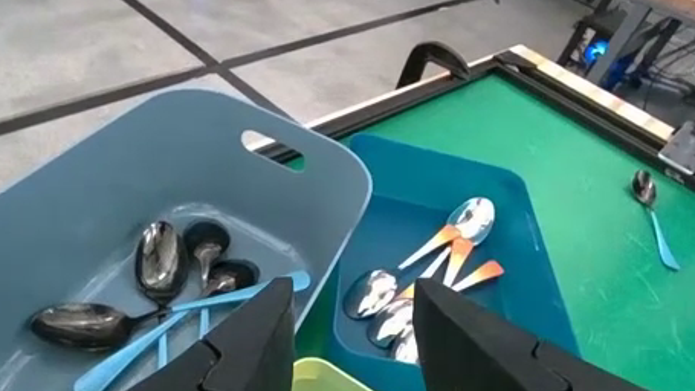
Can you see if the light blue bin seen at (45, 248) is left of the fingertips?
(A) No
(B) Yes
B
Is the light blue bin seen at (45, 248) beyond where the jaws end up after a 0.09 meters advance along their pointing direction?
(A) Yes
(B) No
A
